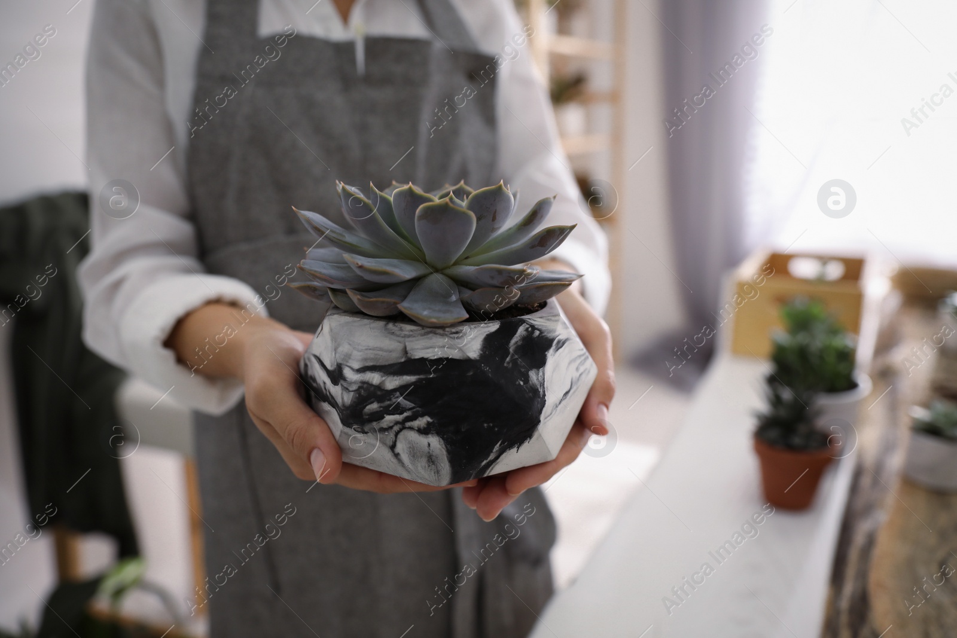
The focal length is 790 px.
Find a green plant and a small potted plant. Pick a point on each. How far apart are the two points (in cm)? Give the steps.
Green plant: at (430, 253), depth ≈ 43.5 cm
Small potted plant: at (442, 335), depth ≈ 42.4 cm
Offset across the image ≈ 4.5 cm
Depth offset = 43.5 - 42.4 = 1.1 cm
Distance = √(offset across the image² + depth offset²) = √(4.5² + 1.1²) = 4.6 cm
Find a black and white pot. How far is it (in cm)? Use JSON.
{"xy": [449, 391], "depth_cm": 42.1}
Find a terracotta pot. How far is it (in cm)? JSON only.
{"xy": [791, 473], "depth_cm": 78.1}
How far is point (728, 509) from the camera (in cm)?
80.5
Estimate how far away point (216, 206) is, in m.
0.716
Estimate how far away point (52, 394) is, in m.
1.378
